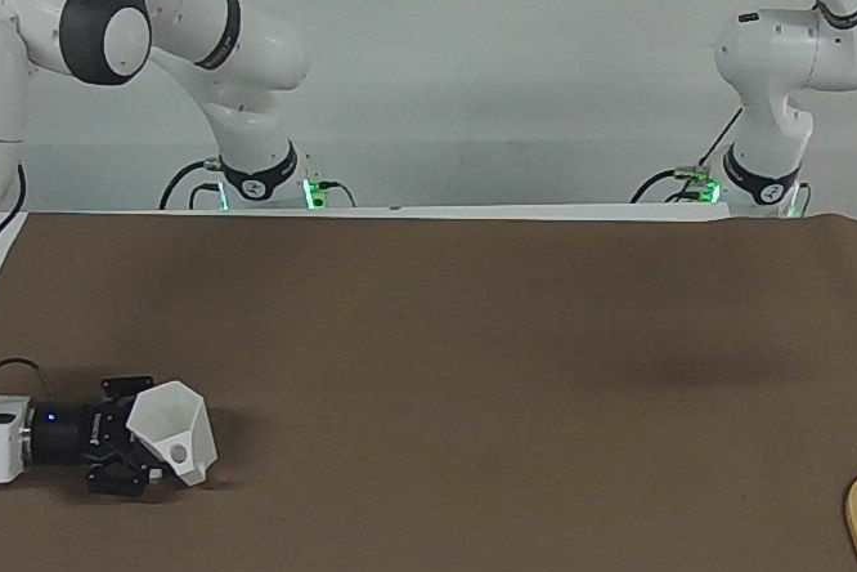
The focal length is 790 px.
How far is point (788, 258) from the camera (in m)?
1.202
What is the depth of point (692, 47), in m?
1.694
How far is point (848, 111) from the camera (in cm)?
184.6
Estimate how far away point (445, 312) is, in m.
1.135
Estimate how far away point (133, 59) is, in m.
0.816
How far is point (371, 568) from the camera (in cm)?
91.1
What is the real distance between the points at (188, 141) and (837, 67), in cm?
141.8
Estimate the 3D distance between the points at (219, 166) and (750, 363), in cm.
88.2
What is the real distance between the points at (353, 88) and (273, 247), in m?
0.703
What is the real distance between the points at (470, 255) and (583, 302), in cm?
19.0
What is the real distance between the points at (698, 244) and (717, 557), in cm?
51.5
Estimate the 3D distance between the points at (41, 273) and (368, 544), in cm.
67.0
